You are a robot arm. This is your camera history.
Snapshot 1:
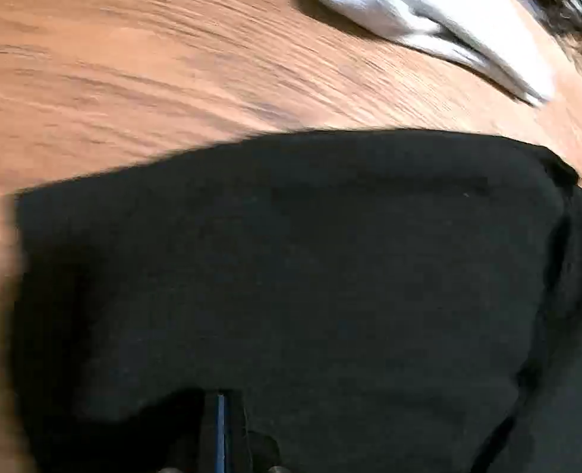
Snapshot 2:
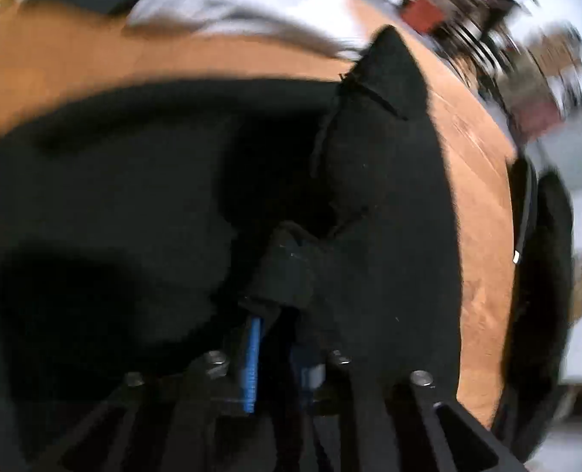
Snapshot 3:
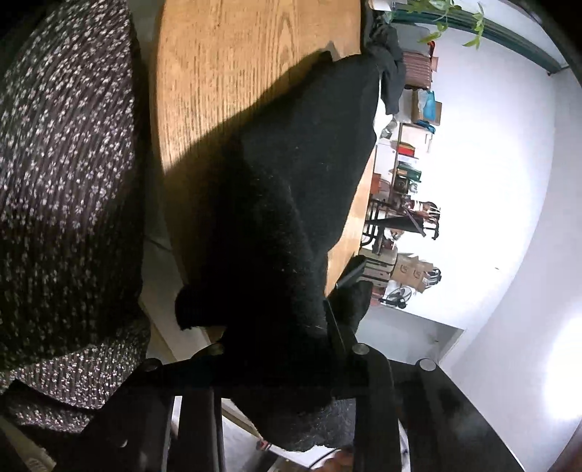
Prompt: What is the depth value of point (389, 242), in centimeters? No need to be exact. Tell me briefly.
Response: The camera is 275 centimetres from point (389, 242).

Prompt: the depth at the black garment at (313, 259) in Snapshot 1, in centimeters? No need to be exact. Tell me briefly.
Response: Roughly 15 centimetres from the viewpoint.

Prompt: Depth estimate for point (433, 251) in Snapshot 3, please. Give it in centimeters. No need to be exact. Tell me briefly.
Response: That's 265 centimetres.

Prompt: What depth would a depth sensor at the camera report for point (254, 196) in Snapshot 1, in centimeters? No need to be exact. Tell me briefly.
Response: Depth: 14 centimetres.

